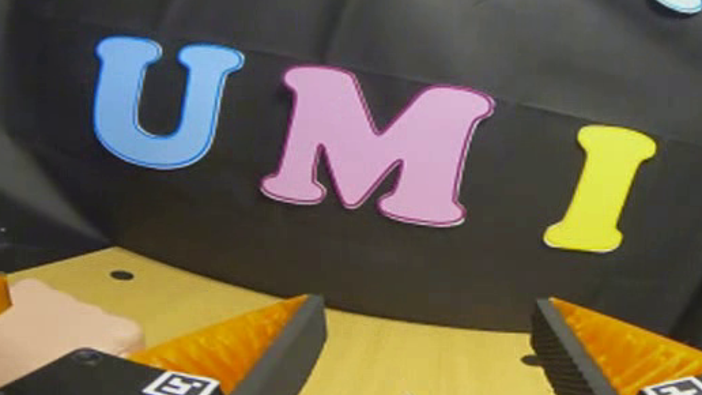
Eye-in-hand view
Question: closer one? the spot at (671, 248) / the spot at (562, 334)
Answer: spot at (562, 334)

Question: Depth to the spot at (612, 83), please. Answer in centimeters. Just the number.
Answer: 61.7

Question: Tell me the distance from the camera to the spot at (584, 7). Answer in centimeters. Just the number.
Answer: 59.2

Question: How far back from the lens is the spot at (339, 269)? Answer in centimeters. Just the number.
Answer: 79.2

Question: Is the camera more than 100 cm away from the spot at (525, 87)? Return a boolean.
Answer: false

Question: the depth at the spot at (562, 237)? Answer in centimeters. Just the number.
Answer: 70.3

